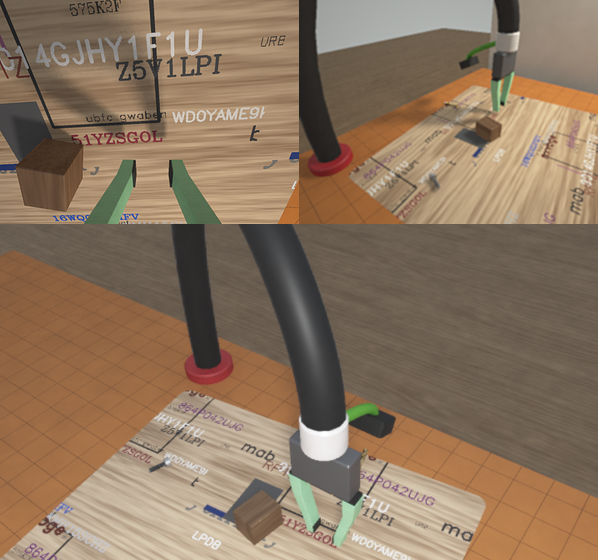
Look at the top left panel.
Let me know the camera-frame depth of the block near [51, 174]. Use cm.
13.2cm.
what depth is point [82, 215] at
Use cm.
22.7cm.
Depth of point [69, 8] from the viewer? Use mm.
113mm.
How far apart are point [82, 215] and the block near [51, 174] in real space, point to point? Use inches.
5.4in.
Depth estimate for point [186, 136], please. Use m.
0.160m.
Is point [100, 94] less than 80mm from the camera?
No.
